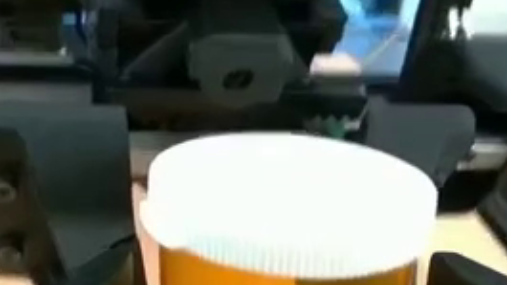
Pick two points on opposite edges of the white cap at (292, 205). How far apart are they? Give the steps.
Physical size ≈ 4.2 cm
Edge pixels: (148, 189), (435, 221)
Apparent size = √((435 − 148)² + (221 − 189)²) = 289 px
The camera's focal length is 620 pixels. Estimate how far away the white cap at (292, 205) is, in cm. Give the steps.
Depth = focal length × physical size / apparent size = 620 × 4.2 / 289 = 9.0 cm
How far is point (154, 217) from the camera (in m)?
0.09
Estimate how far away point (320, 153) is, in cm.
10.4
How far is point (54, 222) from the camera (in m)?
0.12
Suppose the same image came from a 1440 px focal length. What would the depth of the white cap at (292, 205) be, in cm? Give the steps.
Depth = focal length × physical size / apparent size = 1440 × 4.2 / 289 = 20.9 cm
